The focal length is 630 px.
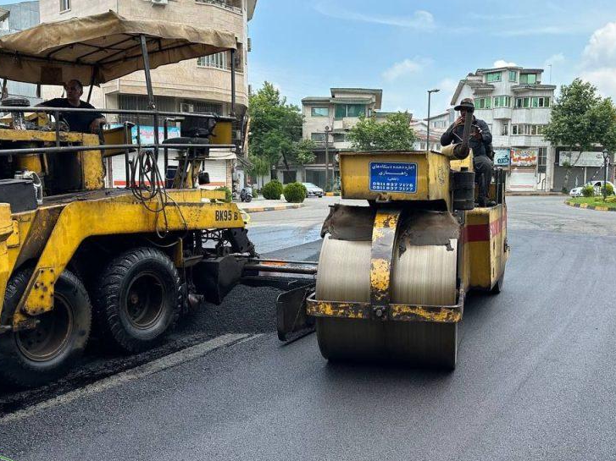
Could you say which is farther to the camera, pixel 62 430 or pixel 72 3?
pixel 72 3

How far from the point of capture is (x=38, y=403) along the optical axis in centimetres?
447

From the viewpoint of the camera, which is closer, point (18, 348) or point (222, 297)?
point (18, 348)

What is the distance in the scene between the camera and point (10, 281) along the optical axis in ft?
14.5

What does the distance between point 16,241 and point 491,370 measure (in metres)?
3.65

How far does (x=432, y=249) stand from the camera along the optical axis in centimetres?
475

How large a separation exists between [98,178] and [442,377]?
3.53 meters

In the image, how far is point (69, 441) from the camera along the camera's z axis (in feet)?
12.8

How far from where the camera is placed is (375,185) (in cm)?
486

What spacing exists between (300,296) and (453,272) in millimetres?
1321

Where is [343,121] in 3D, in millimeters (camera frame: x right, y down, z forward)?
(3236, -9838, 56725)

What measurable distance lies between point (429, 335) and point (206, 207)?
103 inches

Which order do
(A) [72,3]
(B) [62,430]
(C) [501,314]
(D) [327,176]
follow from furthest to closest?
(D) [327,176], (A) [72,3], (C) [501,314], (B) [62,430]

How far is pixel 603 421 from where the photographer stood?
13.3 feet

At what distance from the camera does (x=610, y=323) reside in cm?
652

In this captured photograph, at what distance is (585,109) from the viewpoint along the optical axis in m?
49.5

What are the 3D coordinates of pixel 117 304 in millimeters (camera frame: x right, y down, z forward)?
(-1523, 599, 5202)

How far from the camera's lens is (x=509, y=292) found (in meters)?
8.11

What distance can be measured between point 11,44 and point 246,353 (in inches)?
139

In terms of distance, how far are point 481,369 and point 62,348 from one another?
3263mm

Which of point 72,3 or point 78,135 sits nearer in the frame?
point 78,135

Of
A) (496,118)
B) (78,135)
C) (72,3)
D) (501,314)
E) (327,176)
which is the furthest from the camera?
(496,118)

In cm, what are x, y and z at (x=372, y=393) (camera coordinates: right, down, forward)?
(46, 118, 451)
